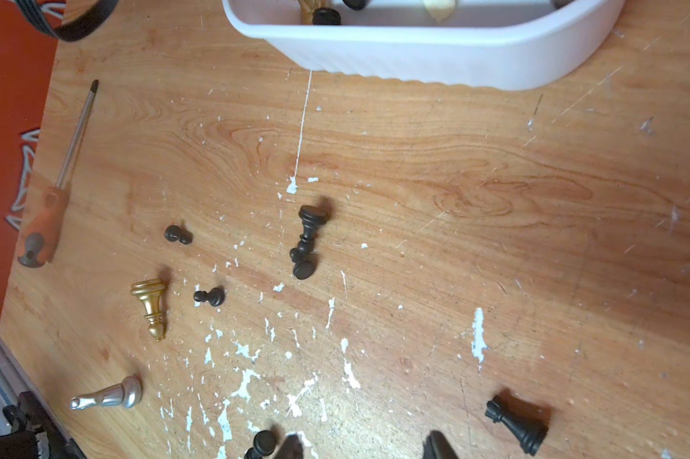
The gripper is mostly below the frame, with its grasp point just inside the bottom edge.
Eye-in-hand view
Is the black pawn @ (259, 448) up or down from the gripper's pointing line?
down
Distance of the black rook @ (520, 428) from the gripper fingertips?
0.108 metres
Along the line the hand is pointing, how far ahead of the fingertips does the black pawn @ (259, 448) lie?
0.097 metres
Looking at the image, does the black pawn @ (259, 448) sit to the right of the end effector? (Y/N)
N
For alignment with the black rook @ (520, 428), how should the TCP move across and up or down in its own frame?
right by 0.077 metres and down by 0.056 metres
